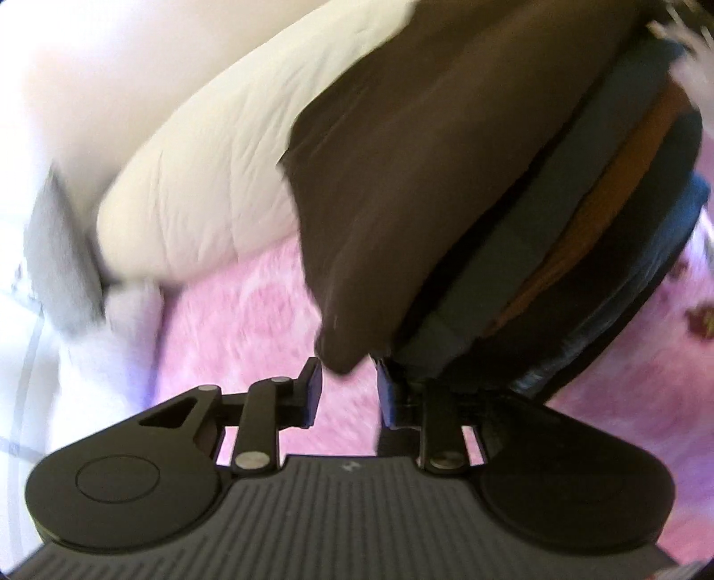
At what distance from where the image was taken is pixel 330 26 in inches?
11.76

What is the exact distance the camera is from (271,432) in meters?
0.072

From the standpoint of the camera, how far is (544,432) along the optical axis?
63 mm

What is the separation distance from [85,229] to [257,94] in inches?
23.70

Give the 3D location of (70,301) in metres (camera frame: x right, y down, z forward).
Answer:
(-0.651, 0.028, 0.557)

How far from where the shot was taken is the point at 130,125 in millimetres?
502

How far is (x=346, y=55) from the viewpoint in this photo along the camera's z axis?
12.10 inches

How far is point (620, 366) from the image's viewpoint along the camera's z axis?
20.6 centimetres

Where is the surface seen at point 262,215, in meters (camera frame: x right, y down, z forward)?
(-0.139, -0.113, 0.487)

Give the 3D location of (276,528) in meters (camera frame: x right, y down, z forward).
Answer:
(-0.013, 0.039, 0.043)

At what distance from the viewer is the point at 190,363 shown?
55.5 centimetres

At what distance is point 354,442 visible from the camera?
328mm

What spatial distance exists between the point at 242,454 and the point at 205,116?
0.478 metres

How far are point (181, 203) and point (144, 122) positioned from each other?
23.6cm

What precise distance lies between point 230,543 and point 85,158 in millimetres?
851

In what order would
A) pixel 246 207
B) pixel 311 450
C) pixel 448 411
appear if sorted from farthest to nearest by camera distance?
pixel 246 207 → pixel 311 450 → pixel 448 411

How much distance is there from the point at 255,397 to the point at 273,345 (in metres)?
0.376

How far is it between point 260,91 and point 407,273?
1.247ft

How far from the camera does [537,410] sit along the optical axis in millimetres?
74

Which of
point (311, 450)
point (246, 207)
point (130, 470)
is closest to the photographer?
point (130, 470)

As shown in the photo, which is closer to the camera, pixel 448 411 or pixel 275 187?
pixel 448 411

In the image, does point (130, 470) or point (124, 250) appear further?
point (124, 250)

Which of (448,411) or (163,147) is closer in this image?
(448,411)
